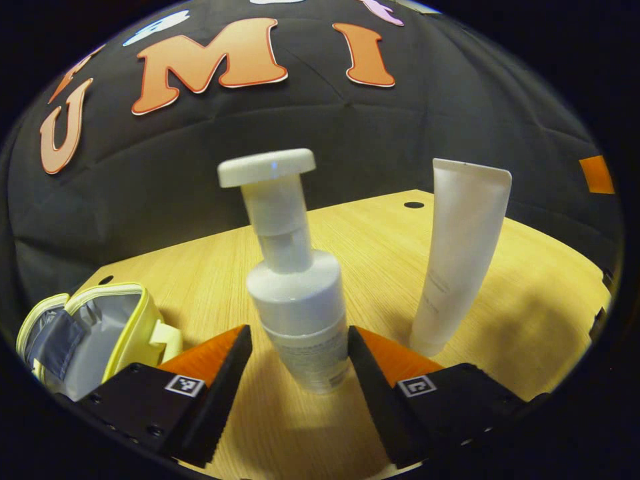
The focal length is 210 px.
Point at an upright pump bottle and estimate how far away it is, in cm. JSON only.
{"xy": [299, 293], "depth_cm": 8.9}
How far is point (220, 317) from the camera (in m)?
0.250
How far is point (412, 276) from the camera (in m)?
0.280
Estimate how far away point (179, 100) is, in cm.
32.6
